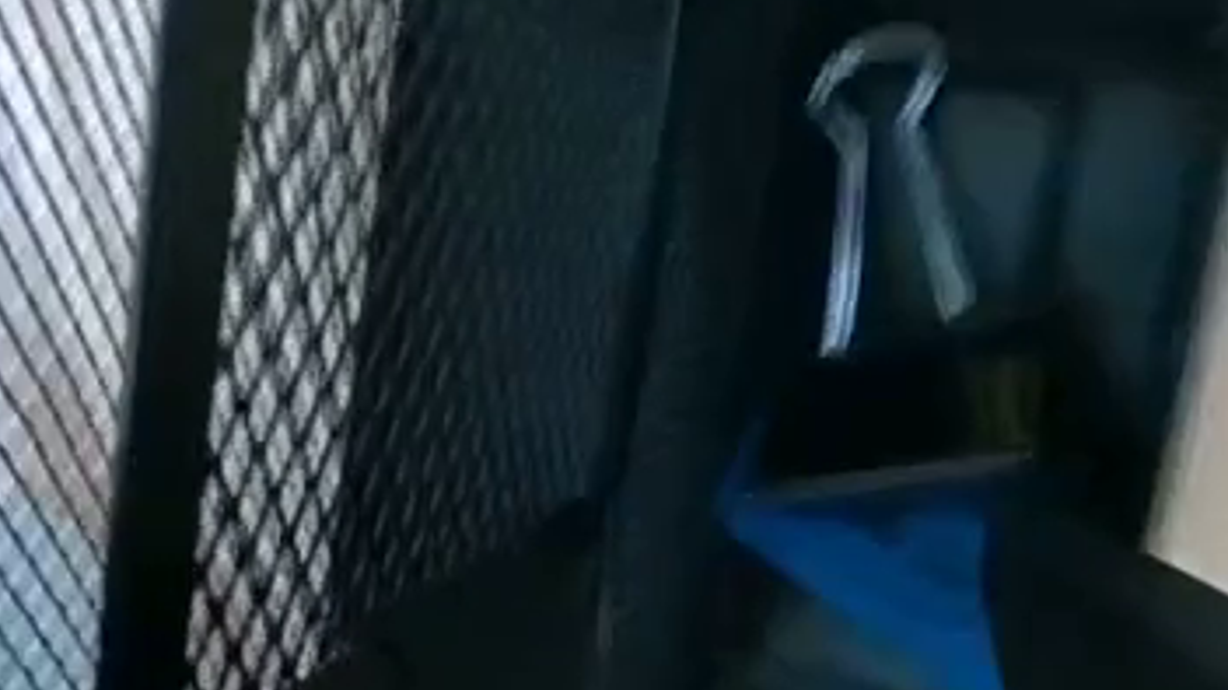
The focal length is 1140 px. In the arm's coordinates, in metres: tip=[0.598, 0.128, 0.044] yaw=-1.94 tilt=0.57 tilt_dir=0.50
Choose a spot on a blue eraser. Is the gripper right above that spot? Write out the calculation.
Blue eraser: at (879, 565)
Going straight down, the gripper lands at: (875, 524)
Offset right in the image ≈ 0.001 m
Offset up in the image ≈ -0.005 m
Image right, in the arm's axes = (cos(yaw), sin(yaw)) = (cos(-1.94), sin(-1.94)) = (-0.361, -0.933)
Image up, in the arm's axes = (-sin(yaw), cos(yaw)) = (0.933, -0.361)
Move = offset right × image right + offset up × image up = 0.001 × (-0.361, -0.933) + (-0.005) × (0.933, -0.361) = (-0.005, 0.001) m
New position = tip + move = (0.598, 0.128) + (-0.005, 0.001) = (0.593, 0.129) m
Length of the move = √((-0.005)² + 0.001²) = 0.005 m
Lined up (within 0.02 m)? 0.005 < 0.02, so yes
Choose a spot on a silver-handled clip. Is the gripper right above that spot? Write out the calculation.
Silver-handled clip: at (879, 187)
Going straight down, the gripper lands at: (875, 524)
Offset right in the image ≈ -0.001 m
Offset up in the image ≈ 0.039 m
Image right, in the arm's axes = (cos(yaw), sin(yaw)) = (cos(-1.94), sin(-1.94)) = (-0.361, -0.933)
Image up, in the arm's axes = (-sin(yaw), cos(yaw)) = (0.933, -0.361)
Move = offset right × image right + offset up × image up = -0.001 × (-0.361, -0.933) + 0.039 × (0.933, -0.361) = (0.037, -0.013) m
New position = tip + move = (0.598, 0.128) + (0.037, -0.013) = (0.635, 0.115) m
Length of the move = √(0.037² + (-0.013)²) = 0.039 m
Lined up (within 0.02 m)? 0.039 ≥ 0.02, so no
